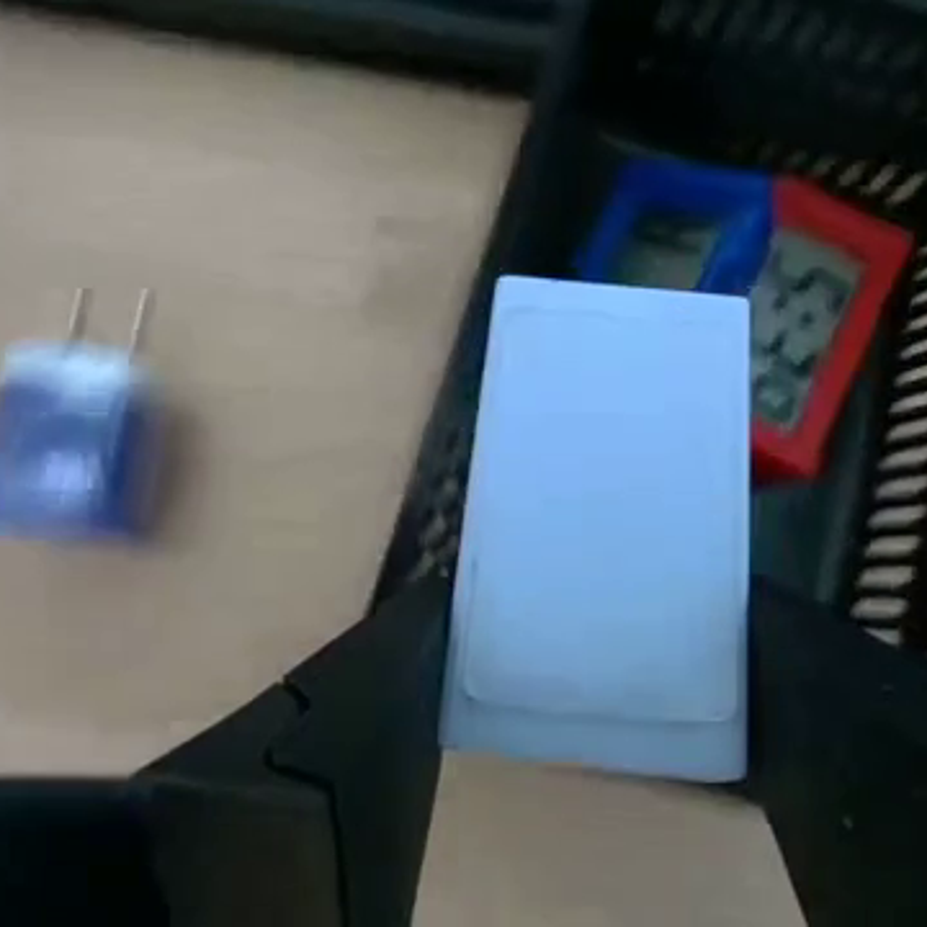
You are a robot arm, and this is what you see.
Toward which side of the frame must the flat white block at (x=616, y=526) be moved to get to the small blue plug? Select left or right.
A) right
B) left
B

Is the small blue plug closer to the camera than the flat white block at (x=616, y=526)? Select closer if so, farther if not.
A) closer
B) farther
B

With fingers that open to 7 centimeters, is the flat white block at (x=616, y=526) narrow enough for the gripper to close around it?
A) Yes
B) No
A

